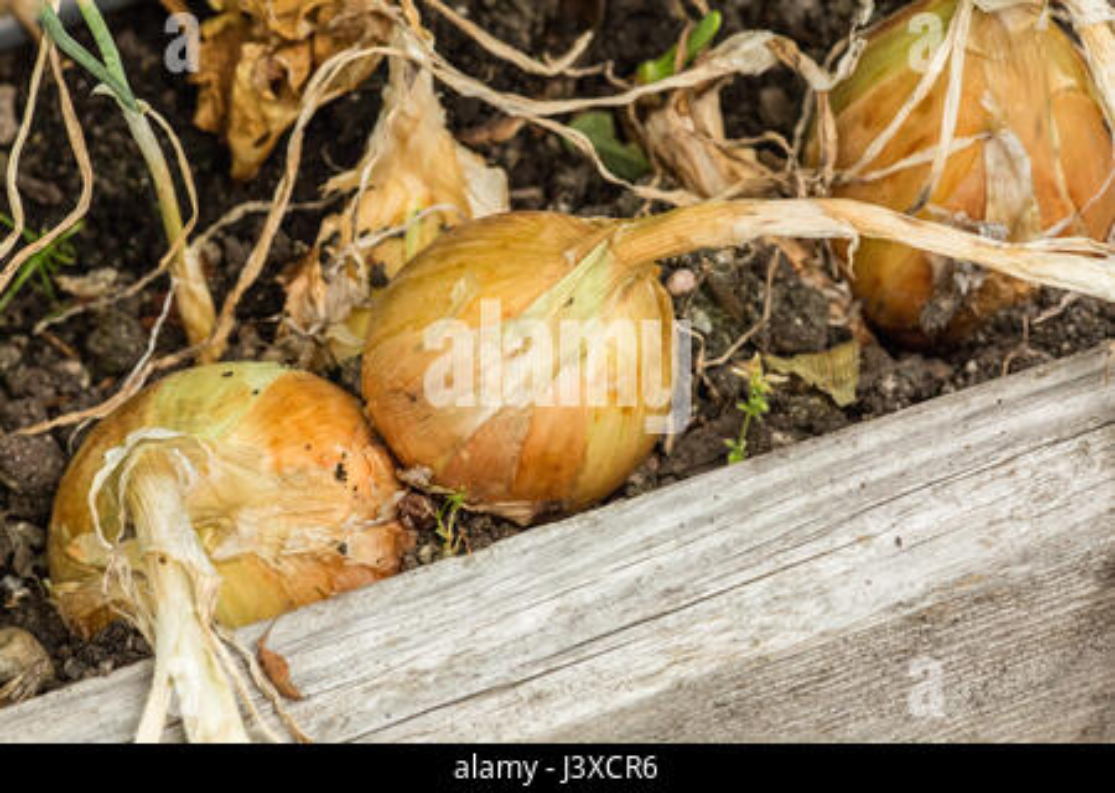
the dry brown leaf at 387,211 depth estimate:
0.49 meters
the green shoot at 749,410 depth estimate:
0.47 meters
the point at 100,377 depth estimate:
0.52 meters
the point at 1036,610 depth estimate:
0.43 meters
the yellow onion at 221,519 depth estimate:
0.44 meters
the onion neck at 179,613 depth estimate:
0.41 meters
